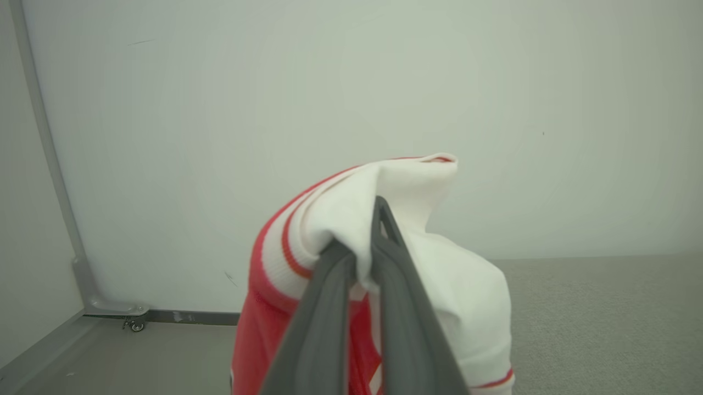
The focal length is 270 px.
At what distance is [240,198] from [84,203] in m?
0.541

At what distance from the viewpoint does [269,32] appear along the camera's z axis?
0.650m

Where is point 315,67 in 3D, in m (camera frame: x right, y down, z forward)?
(-0.092, -0.375, 0.670)

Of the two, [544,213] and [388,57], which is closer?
[388,57]

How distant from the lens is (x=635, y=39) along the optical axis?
572 mm

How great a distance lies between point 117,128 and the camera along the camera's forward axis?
77.3 cm

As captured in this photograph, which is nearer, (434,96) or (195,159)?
(434,96)

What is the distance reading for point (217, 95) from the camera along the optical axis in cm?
71.5

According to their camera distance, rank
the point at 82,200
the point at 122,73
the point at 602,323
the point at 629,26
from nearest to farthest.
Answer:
the point at 602,323, the point at 629,26, the point at 122,73, the point at 82,200

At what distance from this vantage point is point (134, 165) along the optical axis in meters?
0.804

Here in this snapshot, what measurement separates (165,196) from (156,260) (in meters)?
0.233

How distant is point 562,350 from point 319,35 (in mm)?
765

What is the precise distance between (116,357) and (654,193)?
1593 millimetres

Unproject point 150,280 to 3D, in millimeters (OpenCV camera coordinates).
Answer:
(-695, 211, 923)

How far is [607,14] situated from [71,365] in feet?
5.503

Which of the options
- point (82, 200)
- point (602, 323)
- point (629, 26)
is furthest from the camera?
point (82, 200)

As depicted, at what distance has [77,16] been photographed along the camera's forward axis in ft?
2.177

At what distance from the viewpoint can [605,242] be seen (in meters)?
0.729

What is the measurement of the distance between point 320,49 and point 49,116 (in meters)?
0.861

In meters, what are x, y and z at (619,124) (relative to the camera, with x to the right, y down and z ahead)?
(0.643, -0.230, 0.632)

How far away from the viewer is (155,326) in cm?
94.4

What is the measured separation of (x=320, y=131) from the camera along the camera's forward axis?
724mm

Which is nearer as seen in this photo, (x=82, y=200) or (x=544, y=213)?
(x=544, y=213)
